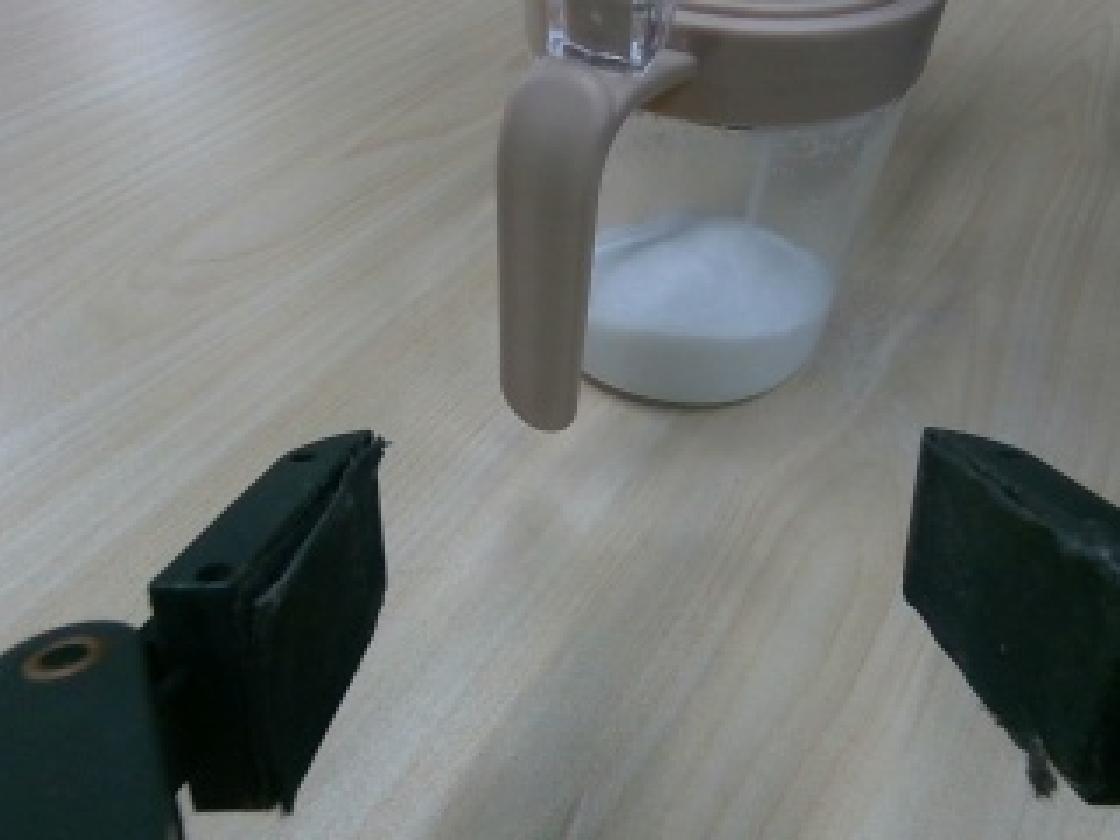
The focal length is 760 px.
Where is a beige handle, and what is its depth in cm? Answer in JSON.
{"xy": [575, 99], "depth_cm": 11.3}
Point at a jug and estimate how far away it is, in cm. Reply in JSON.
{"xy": [705, 113], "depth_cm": 12.8}
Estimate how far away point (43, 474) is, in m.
0.171
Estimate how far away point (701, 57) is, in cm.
12.2
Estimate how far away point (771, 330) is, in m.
0.177
